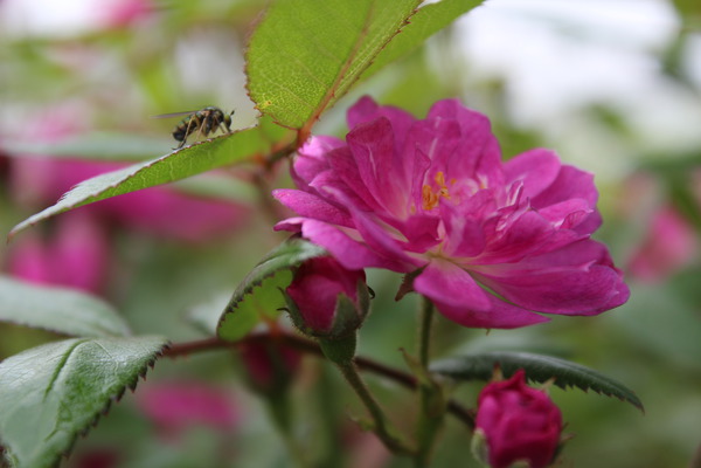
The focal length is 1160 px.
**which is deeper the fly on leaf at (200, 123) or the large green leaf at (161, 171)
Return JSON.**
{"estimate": "fly on leaf"}

